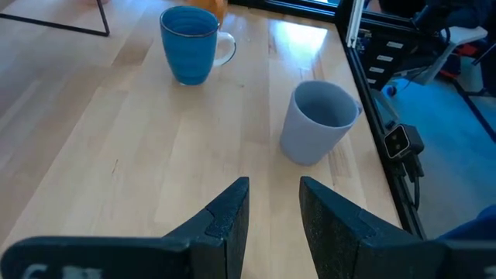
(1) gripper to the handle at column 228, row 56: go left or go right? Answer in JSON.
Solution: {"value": "left"}
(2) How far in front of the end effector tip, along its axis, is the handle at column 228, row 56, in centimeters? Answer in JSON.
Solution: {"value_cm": 42.5}
